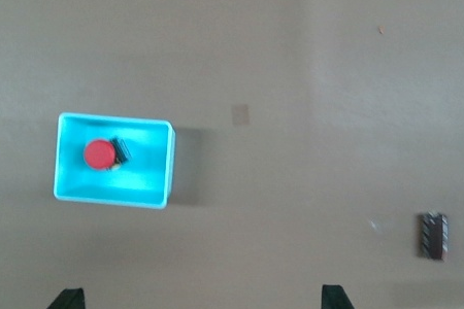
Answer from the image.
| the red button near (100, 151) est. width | 4 centimetres. |
